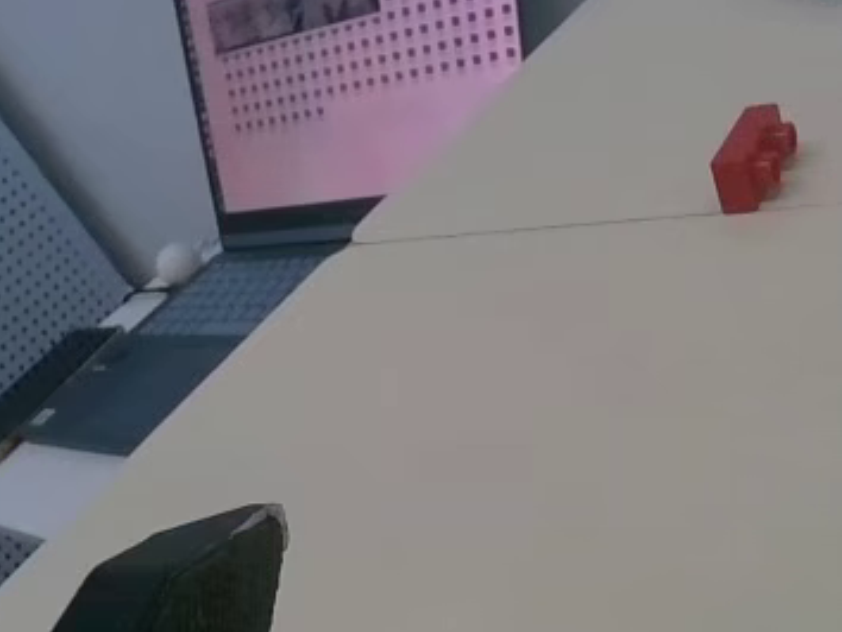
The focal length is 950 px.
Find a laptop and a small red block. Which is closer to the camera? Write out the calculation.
Laptop: pixel (334, 65), depth ≈ 83.1 cm
Small red block: pixel (752, 158), depth ≈ 28.9 cm
Compare the depths: 28.9 < 83.1
Closer to the camera: small red block
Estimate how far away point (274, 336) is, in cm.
35.2
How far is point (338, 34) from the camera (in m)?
0.814
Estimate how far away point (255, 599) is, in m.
0.097
